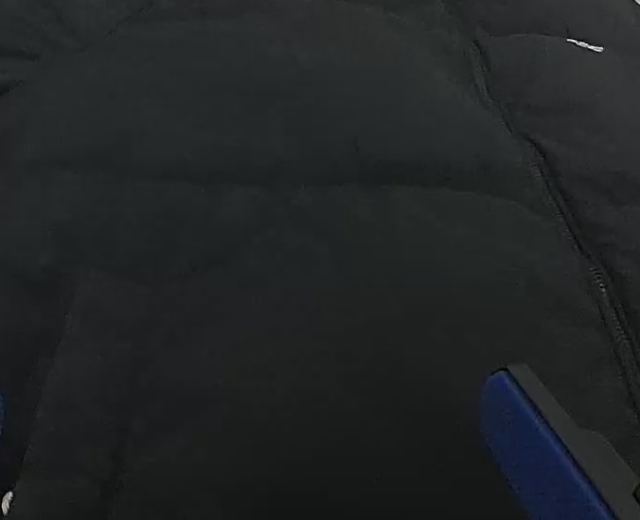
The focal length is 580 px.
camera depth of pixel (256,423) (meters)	0.16
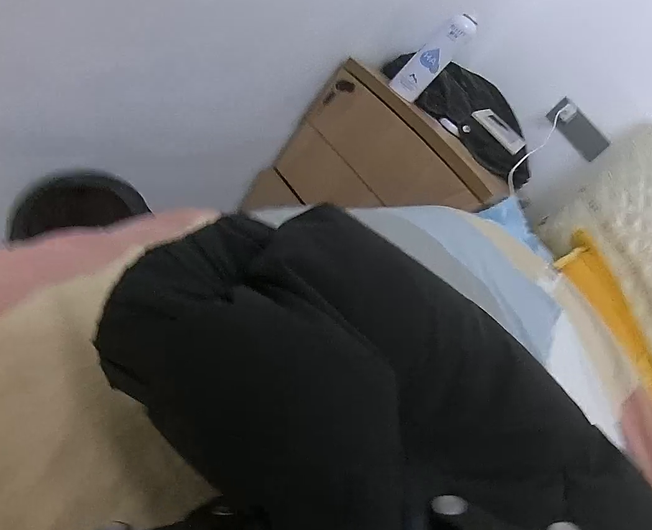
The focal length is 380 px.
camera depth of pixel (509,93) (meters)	0.90
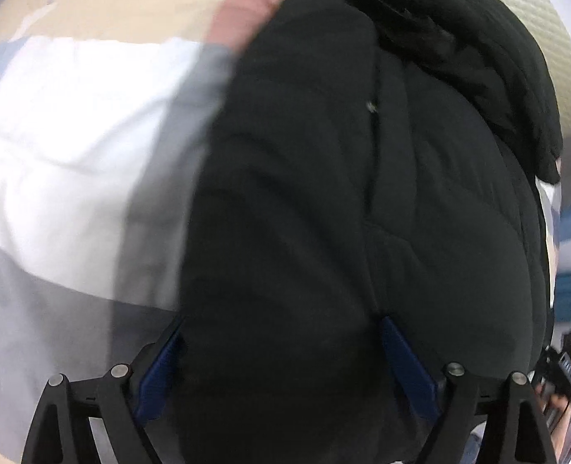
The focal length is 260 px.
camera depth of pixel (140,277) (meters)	0.10
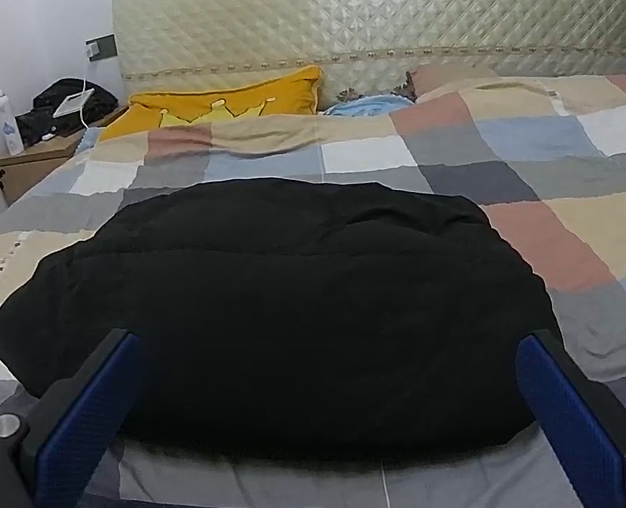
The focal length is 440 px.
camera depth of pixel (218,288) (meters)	0.36
